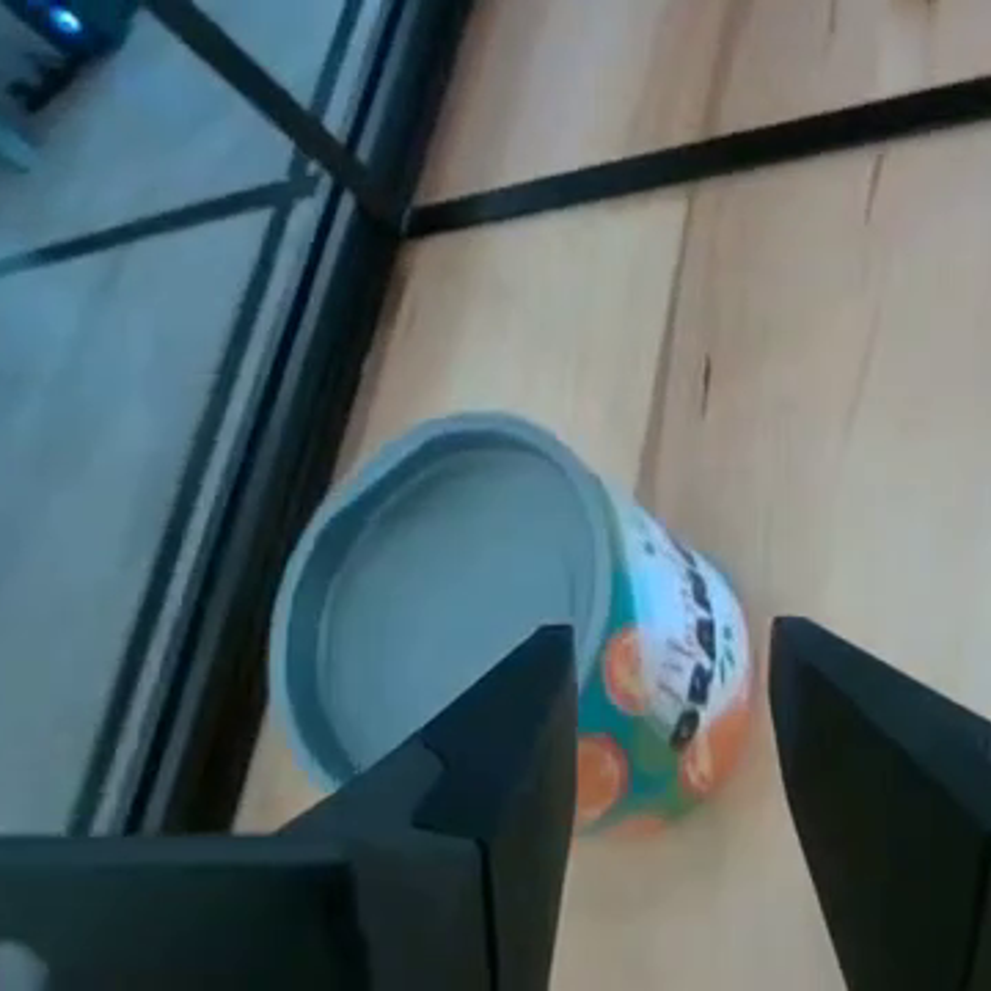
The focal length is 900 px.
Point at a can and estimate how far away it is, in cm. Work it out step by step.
Pixel: (472, 546)
Edges: (284, 579), (749, 657)
Span in the image = sqrt((749 - 284)^2 + (657 - 579)^2) = 471 px
Actual span: about 8.4 cm
Depth = focal length * actual span / span in the image = 900 * 8.4 / 471 = 16.1 cm
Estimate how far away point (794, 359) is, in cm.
18.8
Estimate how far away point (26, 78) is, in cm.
247.7
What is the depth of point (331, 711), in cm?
15.3
